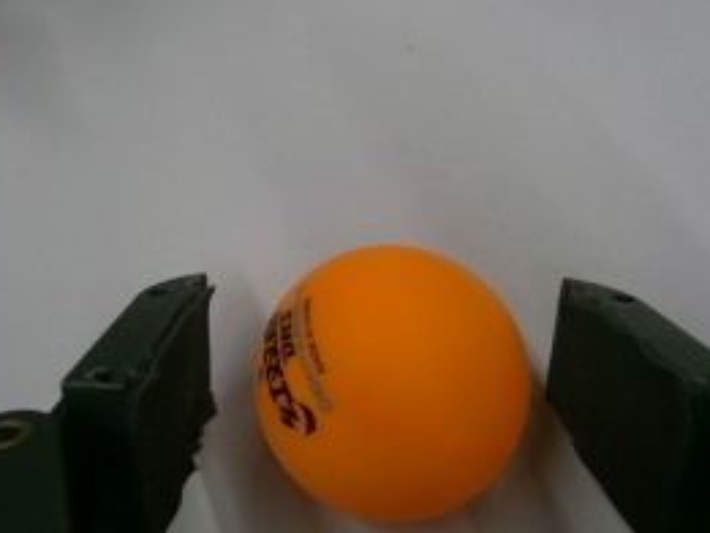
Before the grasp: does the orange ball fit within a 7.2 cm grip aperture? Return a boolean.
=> True
